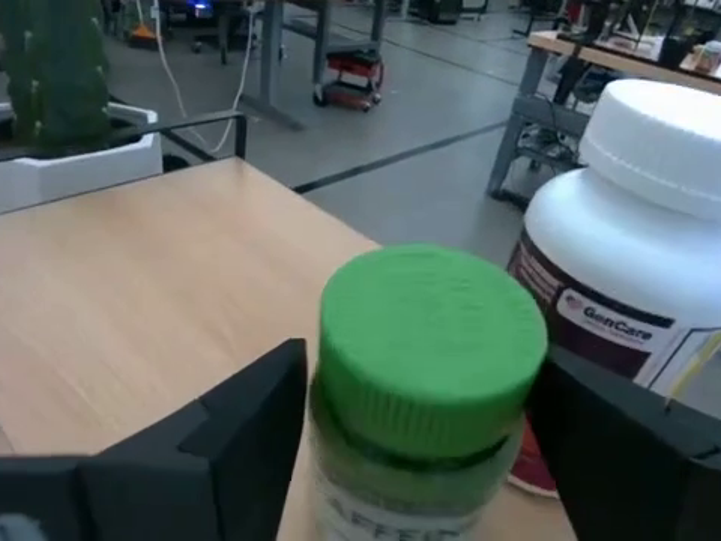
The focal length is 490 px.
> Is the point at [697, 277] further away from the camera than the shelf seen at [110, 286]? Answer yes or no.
no
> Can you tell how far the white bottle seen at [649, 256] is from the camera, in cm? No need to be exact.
Depth: 12 cm.
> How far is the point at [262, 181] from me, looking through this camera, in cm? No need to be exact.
33 cm from the camera.
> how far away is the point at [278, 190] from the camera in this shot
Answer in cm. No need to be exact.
About 33 cm.
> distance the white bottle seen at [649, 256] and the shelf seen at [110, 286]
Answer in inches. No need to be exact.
Close to 9 in.
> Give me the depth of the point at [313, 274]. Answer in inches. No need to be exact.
Depth: 10 in.
